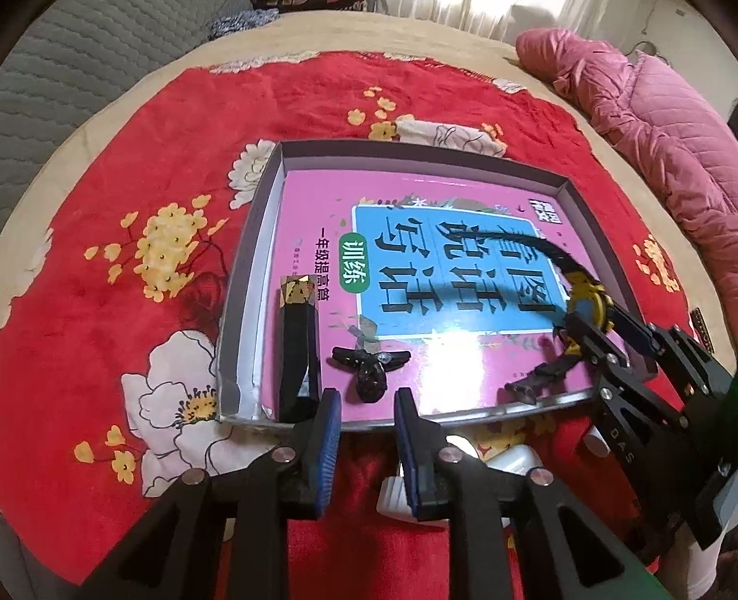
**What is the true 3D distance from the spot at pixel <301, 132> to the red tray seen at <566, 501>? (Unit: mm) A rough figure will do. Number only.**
not visible

**What's the camera depth reading for the small black clip? (Unit: mm) A rough figure will do. Number only.**
154

